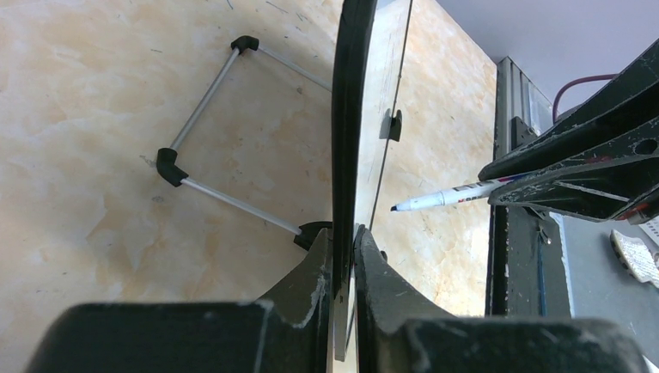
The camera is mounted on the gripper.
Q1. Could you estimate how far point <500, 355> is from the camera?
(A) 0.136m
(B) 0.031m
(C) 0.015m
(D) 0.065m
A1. (B) 0.031m

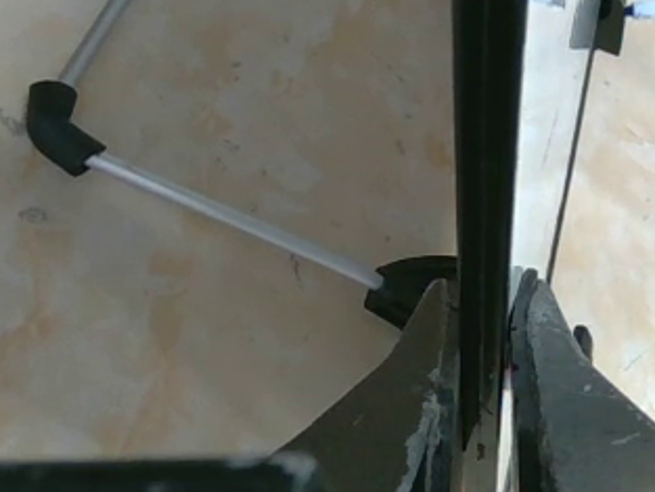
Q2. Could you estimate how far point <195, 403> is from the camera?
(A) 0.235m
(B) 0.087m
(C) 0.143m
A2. (A) 0.235m

